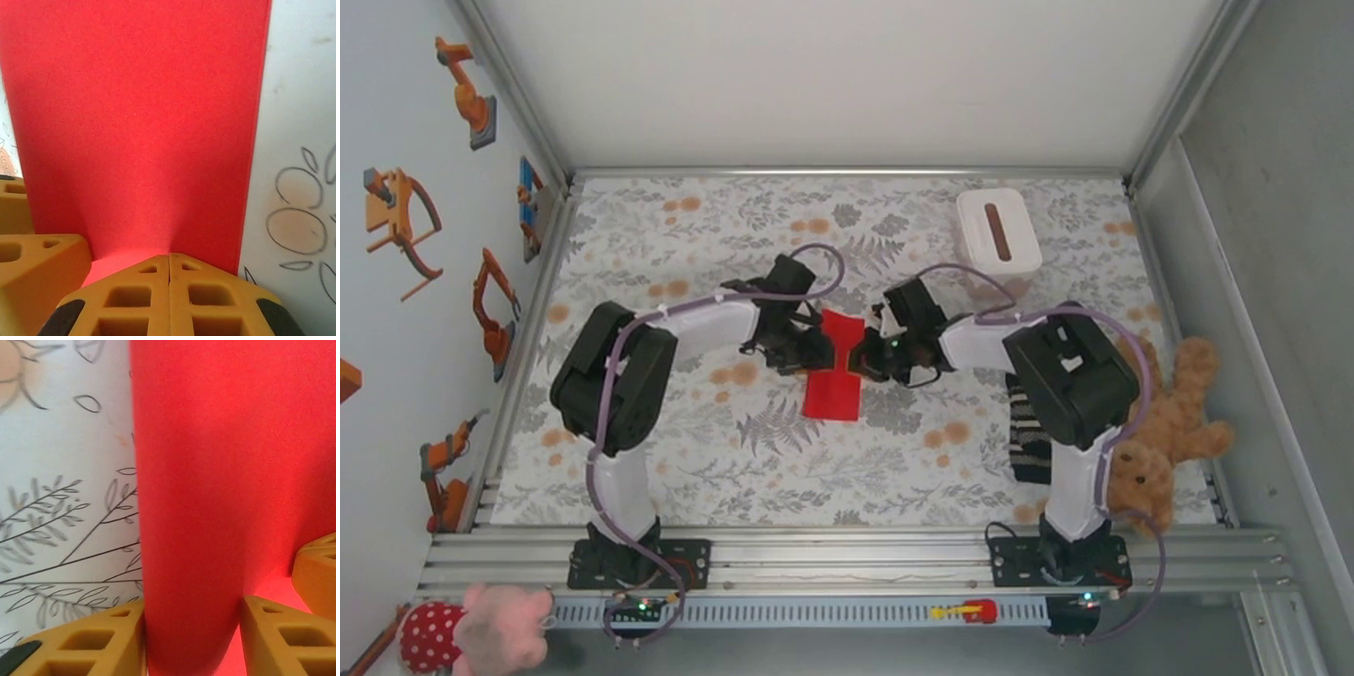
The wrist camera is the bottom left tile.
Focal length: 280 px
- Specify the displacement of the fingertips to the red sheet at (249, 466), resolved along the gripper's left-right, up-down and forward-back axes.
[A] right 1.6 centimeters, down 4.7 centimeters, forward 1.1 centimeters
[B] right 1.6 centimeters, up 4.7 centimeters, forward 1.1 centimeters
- [B] right 1.6 centimeters, up 4.7 centimeters, forward 1.1 centimeters
